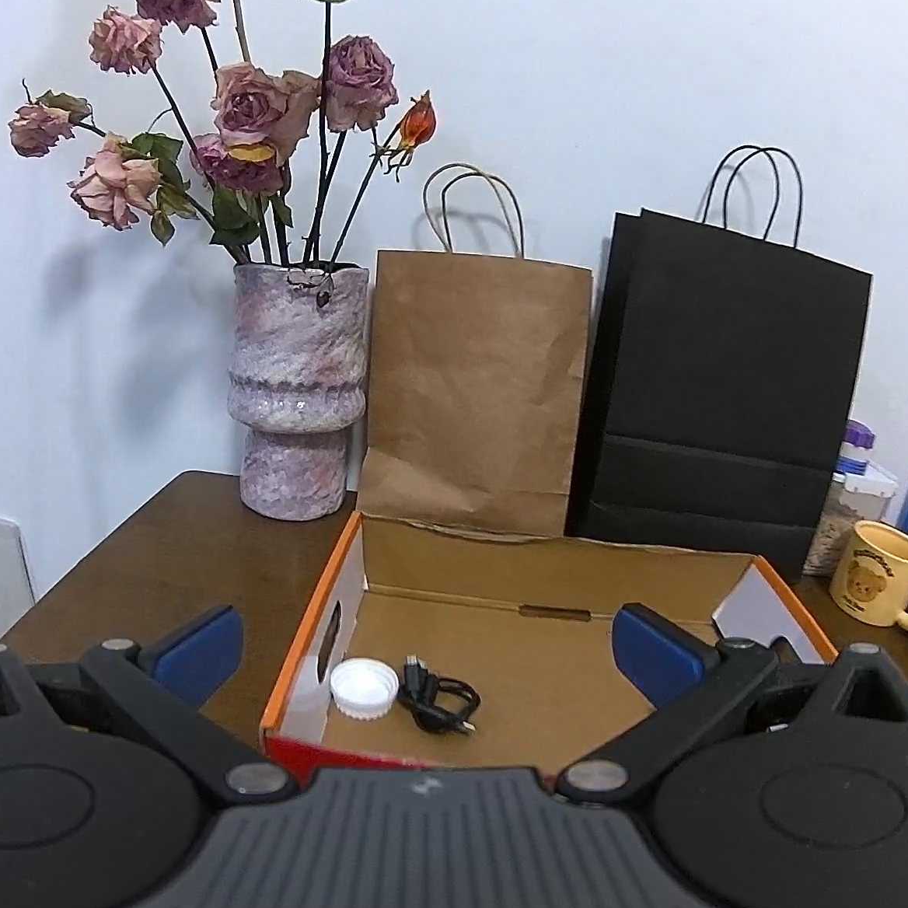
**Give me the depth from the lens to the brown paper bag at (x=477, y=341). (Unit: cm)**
52.4 centimetres

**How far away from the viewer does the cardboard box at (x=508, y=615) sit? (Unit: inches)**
17.3 inches

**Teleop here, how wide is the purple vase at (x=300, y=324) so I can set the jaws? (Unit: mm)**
125 millimetres

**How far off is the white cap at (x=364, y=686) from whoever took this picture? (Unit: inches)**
12.9 inches

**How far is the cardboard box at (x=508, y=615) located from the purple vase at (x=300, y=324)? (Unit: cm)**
29.1 centimetres

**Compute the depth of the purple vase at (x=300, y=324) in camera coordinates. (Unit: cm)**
46.9 centimetres

